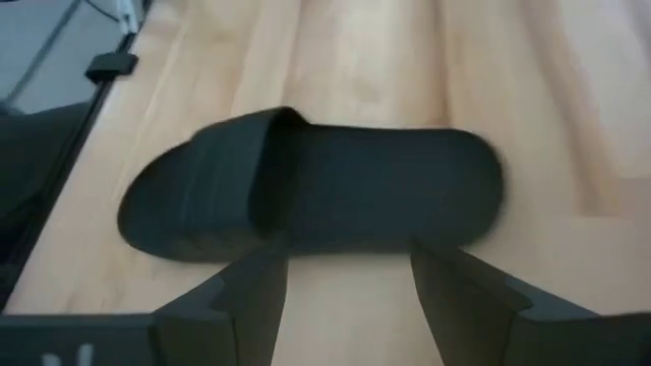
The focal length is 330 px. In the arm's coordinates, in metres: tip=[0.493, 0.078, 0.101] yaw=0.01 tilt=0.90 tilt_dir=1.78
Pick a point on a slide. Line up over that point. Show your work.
Slide: at (304, 203)
Spot straight below the gripper: (380, 298)
Gap right in the image ≈ -0.039 m
Gap up in the image ≈ 0.052 m
Image right, in the arm's axes = (cos(yaw), sin(yaw)) = (cos(0.01), sin(0.01)) = (1.000, 0.010)
Image up, in the arm's axes = (-sin(yaw), cos(yaw)) = (-0.010, 1.000)
Move = gap right × image right + gap up × image up = -0.039 × (1.000, 0.010) + 0.052 × (-0.010, 1.000) = (-0.040, 0.052) m
Goal = tip + move = (0.493, 0.078) + (-0.040, 0.052) = (0.453, 0.130) m
Length of the move = √((-0.040)² + 0.052²) = 0.066 m
Lined up already (within 0.02 m)? 0.066 ≥ 0.02, so no
